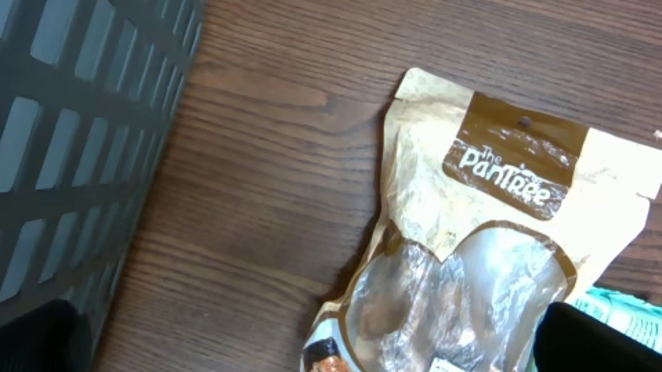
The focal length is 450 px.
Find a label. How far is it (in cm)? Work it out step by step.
Position in the image: (514, 151)
Edges: (460, 126), (571, 177)
Size in pixels = sqrt((571 - 460)**2 + (177 - 126)**2) = 122 px
Physical size ~ 6.9 cm
Depth = focal length * physical size / size in pixels = 450 * 6.9 / 122 = 25.5 cm
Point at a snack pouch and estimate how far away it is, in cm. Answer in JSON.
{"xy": [518, 190], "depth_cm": 25.9}
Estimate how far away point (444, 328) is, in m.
0.261
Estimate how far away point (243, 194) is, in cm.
30.3
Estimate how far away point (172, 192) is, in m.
0.304
